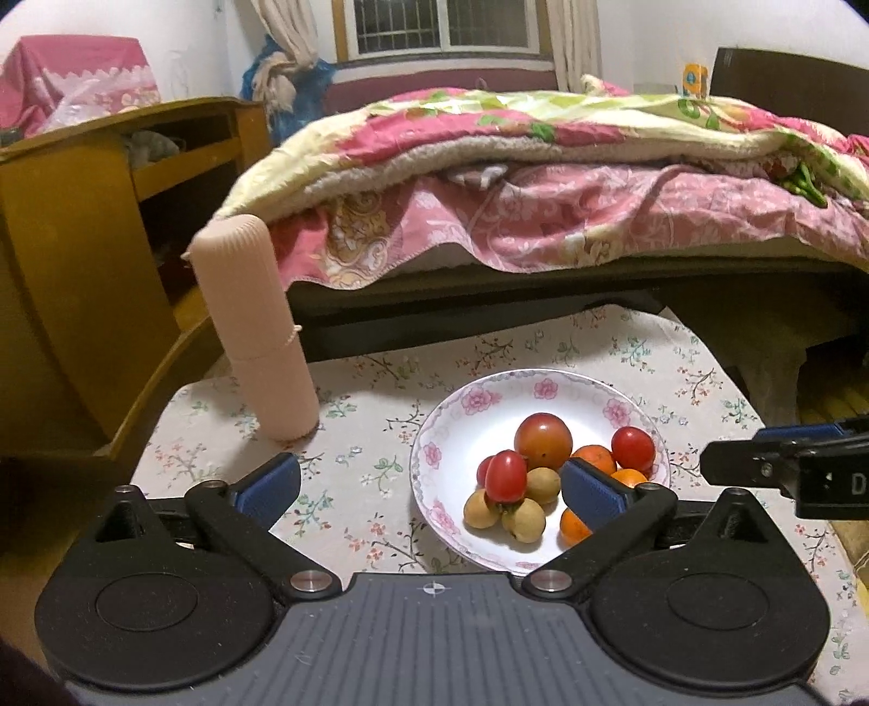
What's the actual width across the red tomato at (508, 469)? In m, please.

0.026

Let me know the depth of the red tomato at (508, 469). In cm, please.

24.5

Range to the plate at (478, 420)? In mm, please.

328

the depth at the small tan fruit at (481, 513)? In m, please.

0.248

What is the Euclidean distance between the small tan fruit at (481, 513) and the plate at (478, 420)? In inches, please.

3.7

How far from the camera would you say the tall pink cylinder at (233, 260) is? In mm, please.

237

